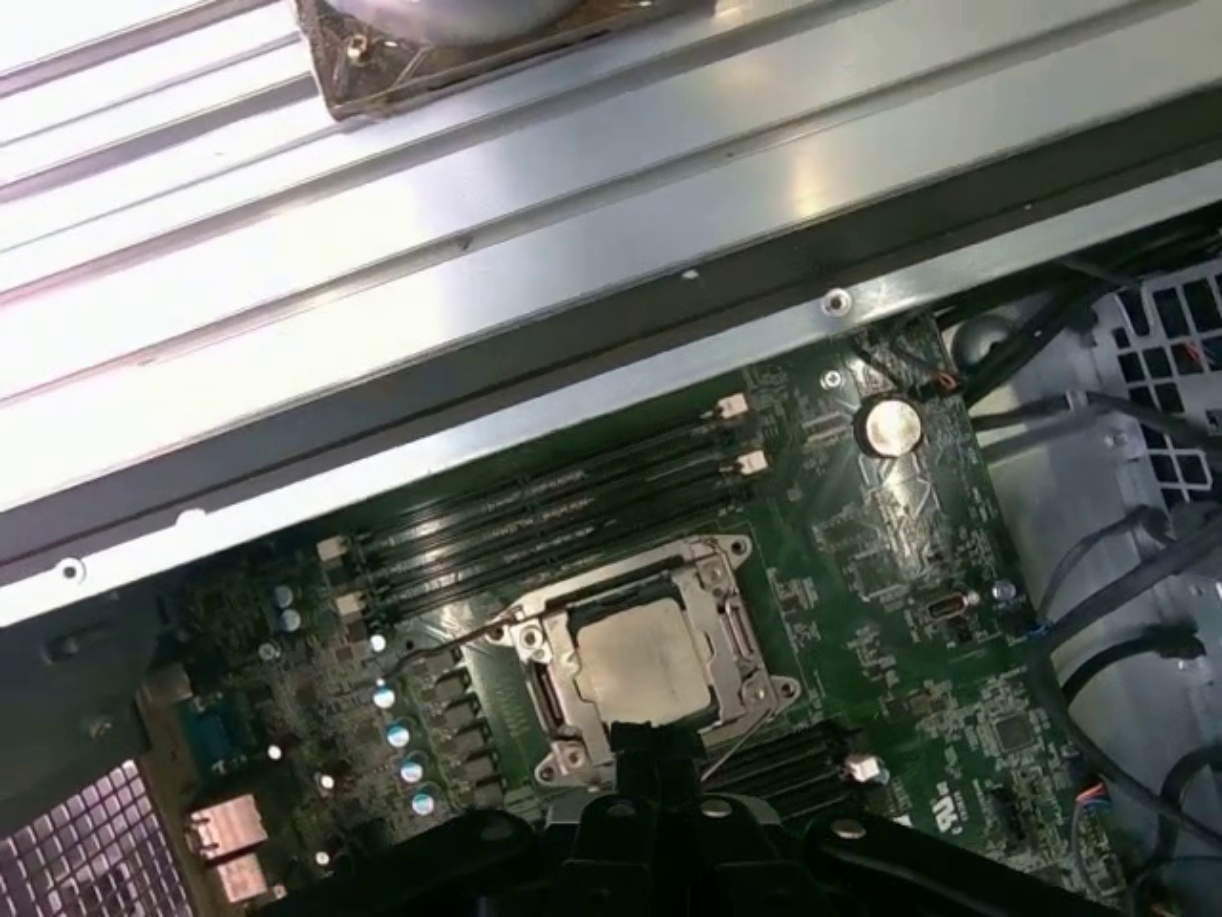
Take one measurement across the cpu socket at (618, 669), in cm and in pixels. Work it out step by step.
True size: about 8.4 cm
Edges: (533, 698), (749, 626)
Size in pixels = sqrt((749 - 533)^2 + (698 - 626)^2) = 228 px
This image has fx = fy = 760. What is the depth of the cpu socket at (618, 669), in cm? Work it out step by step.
Distance from the camera = focal length * true size / size in pixels = 760 * 8.4 / 228 = 28.0 cm
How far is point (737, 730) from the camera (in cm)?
28.1
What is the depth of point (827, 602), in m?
0.28
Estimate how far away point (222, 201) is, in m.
0.30
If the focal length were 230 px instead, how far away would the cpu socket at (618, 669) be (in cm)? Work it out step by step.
Distance from the camera = focal length * true size / size in pixels = 230 * 8.4 / 228 = 8.5 cm
